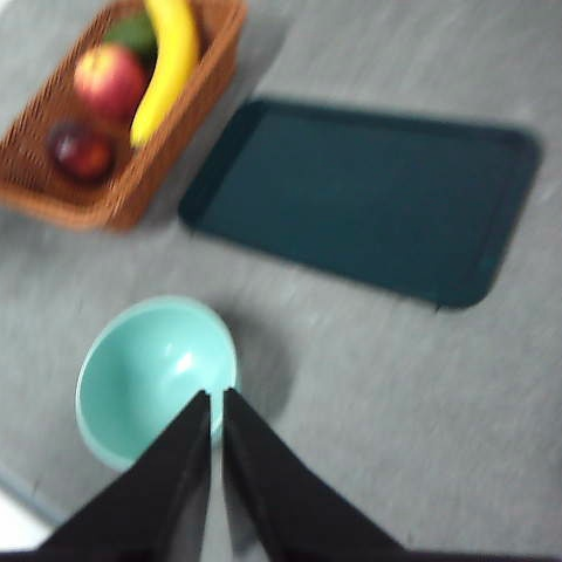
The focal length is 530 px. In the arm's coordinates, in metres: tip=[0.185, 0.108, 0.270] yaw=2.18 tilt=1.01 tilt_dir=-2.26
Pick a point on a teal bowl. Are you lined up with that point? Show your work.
Teal bowl: at (156, 375)
Where the gripper would land if it went straight down: (376, 544)
Error right in the picture ≈ -0.146 m
Error up in the picture ≈ 0.124 m
Picture right, in the arm's axes = (cos(yaw), sin(yaw)) = (cos(2.18), sin(2.18)) = (-0.572, 0.820)
Picture up, in the arm's axes = (-sin(yaw), cos(yaw)) = (-0.820, -0.572)
Move = error right * picture right + error up * picture up = -0.146 * (-0.572, 0.820) + 0.124 * (-0.820, -0.572) = (-0.018, -0.191) m
Goal = tip + move = (0.185, 0.108) + (-0.018, -0.191) = (0.167, -0.083) m
Distance to move = sqrt((-0.018)^2 + (-0.191)^2) = 0.192 m
Lined up (within 0.02 m)? 0.192 >= 0.02, so no
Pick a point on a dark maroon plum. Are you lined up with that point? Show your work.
Dark maroon plum: at (83, 149)
Where the gripper would land if it went straight down: (376, 544)
Error right in the picture ≈ -0.209 m
Error up in the picture ≈ 0.342 m
Picture right, in the arm's axes = (cos(yaw), sin(yaw)) = (cos(2.18), sin(2.18)) = (-0.572, 0.820)
Picture up, in the arm's axes = (-sin(yaw), cos(yaw)) = (-0.820, -0.572)
Move = error right * picture right + error up * picture up = -0.209 * (-0.572, 0.820) + 0.342 * (-0.820, -0.572) = (-0.161, -0.367) m
Goal = tip + move = (0.185, 0.108) + (-0.161, -0.367) = (0.024, -0.259) m
Distance to move = sqrt((-0.161)^2 + (-0.367)^2) = 0.401 m
Lined up (within 0.02 m)? 0.401 >= 0.02, so no
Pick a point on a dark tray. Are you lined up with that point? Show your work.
Dark tray: at (363, 194)
Where the gripper would land if it went straight down: (376, 544)
Error right in the picture ≈ 0.033 m (as if seen from straight overhead; perspective puts the point's pixel left of the landing spot)
Error up in the picture ≈ 0.250 m
Picture right, in the arm's axes = (cos(yaw), sin(yaw)) = (cos(2.18), sin(2.18)) = (-0.572, 0.820)
Picture up, in the arm's axes = (-sin(yaw), cos(yaw)) = (-0.820, -0.572)
Move = error right * picture right + error up * picture up = 0.033 * (-0.572, 0.820) + 0.250 * (-0.820, -0.572) = (-0.224, -0.116) m
Goal = tip + move = (0.185, 0.108) + (-0.224, -0.116) = (-0.039, -0.008) m
Distance to move = sqrt((-0.224)^2 + (-0.116)^2) = 0.252 m
Lined up (within 0.02 m)? 0.252 >= 0.02, so no
